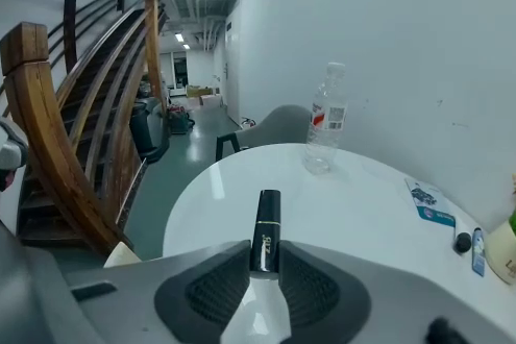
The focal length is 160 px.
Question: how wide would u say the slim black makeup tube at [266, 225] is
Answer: The slim black makeup tube at [266, 225]: about 20 mm.

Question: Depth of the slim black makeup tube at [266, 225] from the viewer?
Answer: Somewhere near 122 mm.

